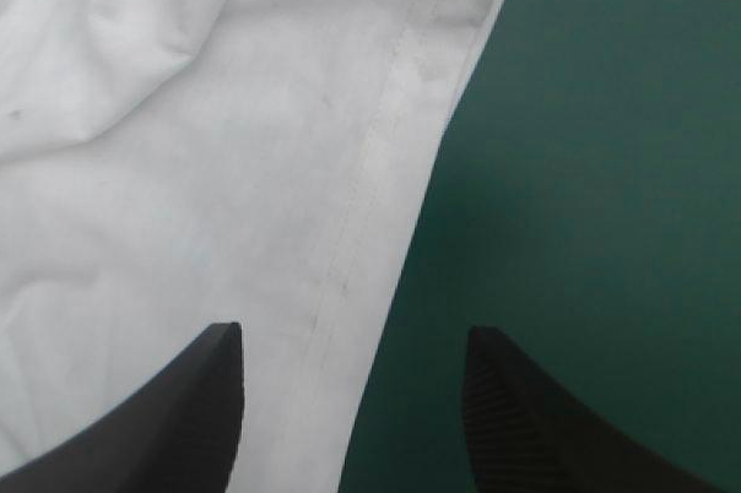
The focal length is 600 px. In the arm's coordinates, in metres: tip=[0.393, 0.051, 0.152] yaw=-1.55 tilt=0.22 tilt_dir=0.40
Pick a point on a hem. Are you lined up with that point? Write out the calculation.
Hem: at (374, 188)
Where the gripper would land: (369, 277)
Error right in the picture ≈ 0.001 m
Error up in the picture ≈ 0.028 m
Picture right, in the arm's axes = (cos(yaw), sin(yaw)) = (cos(-1.55), sin(-1.55)) = (0.021, -1.000)
Picture up, in the arm's axes = (-sin(yaw), cos(yaw)) = (1.000, 0.021)
Move = error right * picture right + error up * picture up = 0.001 * (0.021, -1.000) + 0.028 * (1.000, 0.021) = (0.028, 0.000) m
New position = tip + move = (0.393, 0.051) + (0.028, 0.000) = (0.421, 0.051) m
Distance to move = sqrt(0.028^2 + 0.000^2) = 0.028 m
Lined up (within 0.02 m)? 0.028 >= 0.02, so no
